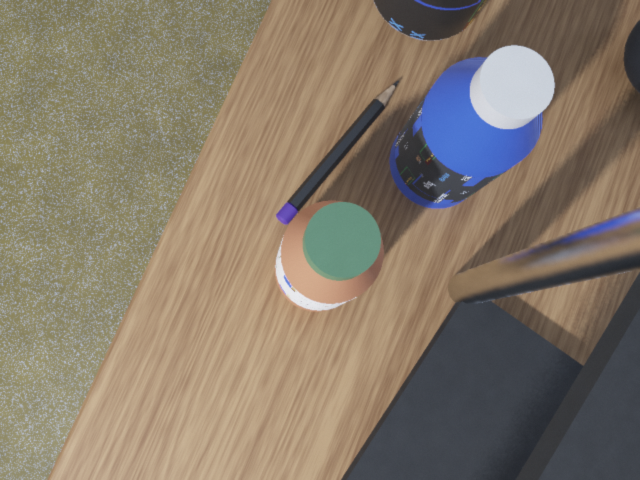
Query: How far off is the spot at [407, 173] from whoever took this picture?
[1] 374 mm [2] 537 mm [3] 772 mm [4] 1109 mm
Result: 1
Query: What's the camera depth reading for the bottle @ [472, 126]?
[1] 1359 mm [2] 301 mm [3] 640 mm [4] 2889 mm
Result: 2
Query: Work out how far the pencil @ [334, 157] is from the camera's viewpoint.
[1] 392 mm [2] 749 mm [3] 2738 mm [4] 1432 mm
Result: 1
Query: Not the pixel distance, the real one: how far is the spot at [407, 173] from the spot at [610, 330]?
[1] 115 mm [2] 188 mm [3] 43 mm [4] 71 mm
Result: 2
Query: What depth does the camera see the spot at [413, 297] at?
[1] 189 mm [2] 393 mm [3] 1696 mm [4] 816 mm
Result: 2
